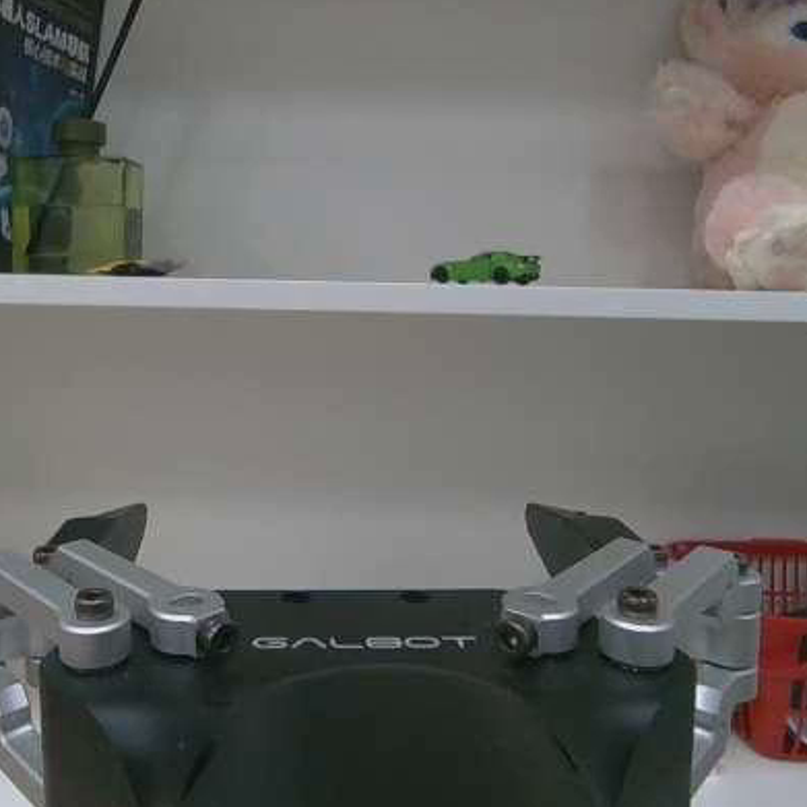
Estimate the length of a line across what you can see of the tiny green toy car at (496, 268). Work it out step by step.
Actual span ≈ 7.9 cm
Opposite edges: (432, 268), (539, 268)
Span in pixels = 539 - 432 = 107 px
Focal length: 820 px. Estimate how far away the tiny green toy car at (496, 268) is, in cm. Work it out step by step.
Distance = focal length × actual span / span in pixels = 820 × 7.9 / 107 = 60.5 cm
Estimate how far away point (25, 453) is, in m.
0.755
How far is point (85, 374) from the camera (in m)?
0.750
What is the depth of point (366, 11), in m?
0.724
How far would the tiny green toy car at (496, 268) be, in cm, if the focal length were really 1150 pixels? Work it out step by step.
Distance = focal length × actual span / span in pixels = 1150 × 7.9 / 107 = 84.9 cm
